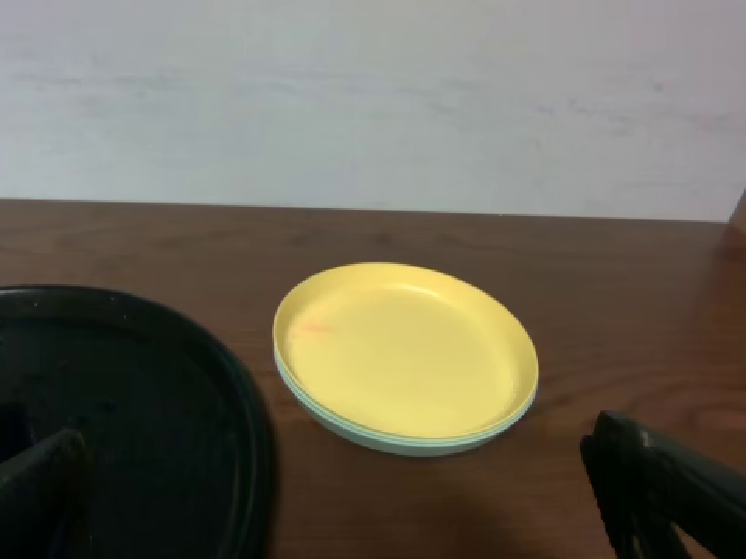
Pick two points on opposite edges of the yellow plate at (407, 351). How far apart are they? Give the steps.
True size ≈ 18.4 cm
Opposite edges: (274, 336), (537, 365)
Apparent size = √((537 - 274)² + (365 - 336)²) = 265 px
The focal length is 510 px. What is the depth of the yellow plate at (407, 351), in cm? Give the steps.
Distance from the camera = focal length × true size / apparent size = 510 × 18.4 / 265 = 35.4 cm
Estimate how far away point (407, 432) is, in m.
0.31
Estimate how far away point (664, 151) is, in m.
0.60
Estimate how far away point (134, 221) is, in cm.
56.2
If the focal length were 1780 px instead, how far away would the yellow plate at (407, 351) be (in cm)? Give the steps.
Distance from the camera = focal length × true size / apparent size = 1780 × 18.4 / 265 = 123.6 cm
